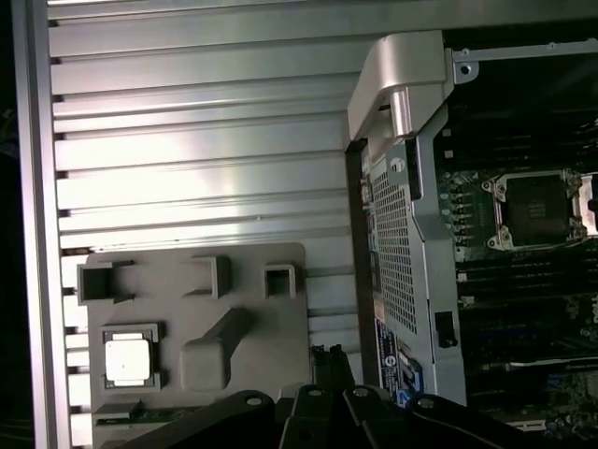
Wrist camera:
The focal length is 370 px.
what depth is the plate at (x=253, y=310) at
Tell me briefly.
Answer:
Relative to the camera, the plate at (x=253, y=310) sits at a depth of 36.5 cm.
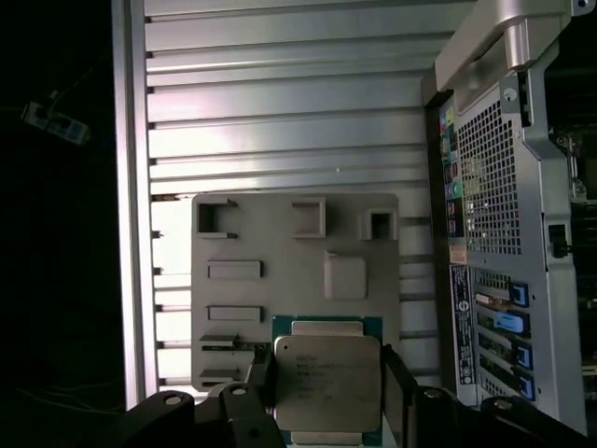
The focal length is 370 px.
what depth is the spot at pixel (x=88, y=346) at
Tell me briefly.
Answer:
Relative to the camera, the spot at pixel (x=88, y=346) sits at a depth of 123.9 cm.
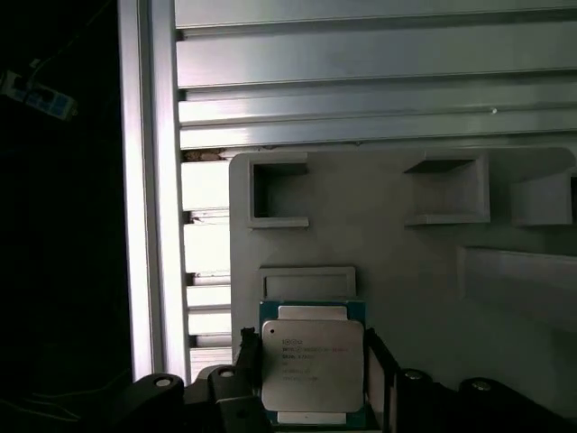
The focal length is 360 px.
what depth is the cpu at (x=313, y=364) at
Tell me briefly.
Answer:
Relative to the camera, the cpu at (x=313, y=364) sits at a depth of 14.6 cm.
